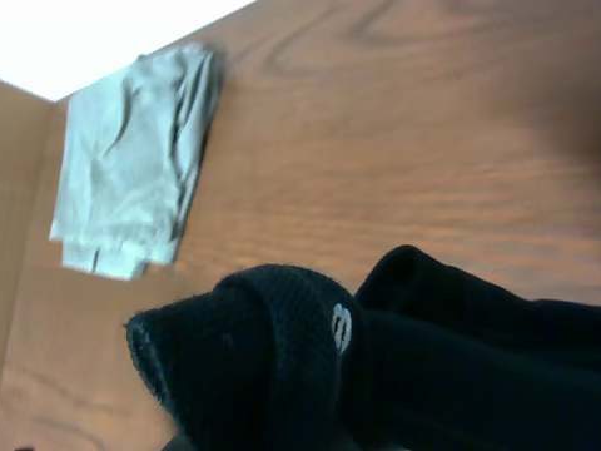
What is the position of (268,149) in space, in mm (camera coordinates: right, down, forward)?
(-36, -84, 452)

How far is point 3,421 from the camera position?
27.34 inches

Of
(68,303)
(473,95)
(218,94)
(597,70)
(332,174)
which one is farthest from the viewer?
(68,303)

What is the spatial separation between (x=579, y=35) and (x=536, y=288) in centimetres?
18.4

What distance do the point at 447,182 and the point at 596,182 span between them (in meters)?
0.095

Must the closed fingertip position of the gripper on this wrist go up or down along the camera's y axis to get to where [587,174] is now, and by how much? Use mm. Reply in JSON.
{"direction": "up", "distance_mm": 69}

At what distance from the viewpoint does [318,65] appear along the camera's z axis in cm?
43.3

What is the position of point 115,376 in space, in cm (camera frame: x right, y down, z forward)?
(-3.5, 2.9, 7.4)

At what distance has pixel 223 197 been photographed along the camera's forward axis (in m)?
0.478

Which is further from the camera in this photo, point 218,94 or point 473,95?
point 218,94

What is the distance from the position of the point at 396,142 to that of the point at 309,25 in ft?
0.606

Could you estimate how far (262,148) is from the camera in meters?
0.457

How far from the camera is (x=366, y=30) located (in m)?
0.409

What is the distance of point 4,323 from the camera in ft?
2.439

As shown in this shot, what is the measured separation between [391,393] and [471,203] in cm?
26.7

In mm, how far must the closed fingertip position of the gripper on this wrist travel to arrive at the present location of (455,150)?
293

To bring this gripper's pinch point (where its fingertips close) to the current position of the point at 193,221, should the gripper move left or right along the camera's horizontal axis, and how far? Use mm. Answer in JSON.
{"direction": "left", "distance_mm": 127}

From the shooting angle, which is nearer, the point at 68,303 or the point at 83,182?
the point at 83,182

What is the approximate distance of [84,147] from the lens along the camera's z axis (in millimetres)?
575

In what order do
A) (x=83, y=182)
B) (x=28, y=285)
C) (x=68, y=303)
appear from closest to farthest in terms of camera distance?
(x=83, y=182)
(x=68, y=303)
(x=28, y=285)

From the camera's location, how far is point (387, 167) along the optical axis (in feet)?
1.209

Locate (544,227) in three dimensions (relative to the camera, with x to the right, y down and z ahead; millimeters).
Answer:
(169, 1, 295)

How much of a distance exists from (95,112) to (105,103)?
0.090 feet

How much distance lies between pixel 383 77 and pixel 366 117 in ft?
0.133

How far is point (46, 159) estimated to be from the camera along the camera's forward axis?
78.4 centimetres

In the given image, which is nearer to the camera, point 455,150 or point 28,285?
point 455,150

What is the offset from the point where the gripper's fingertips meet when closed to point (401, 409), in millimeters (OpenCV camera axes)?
(28, 4, -9)
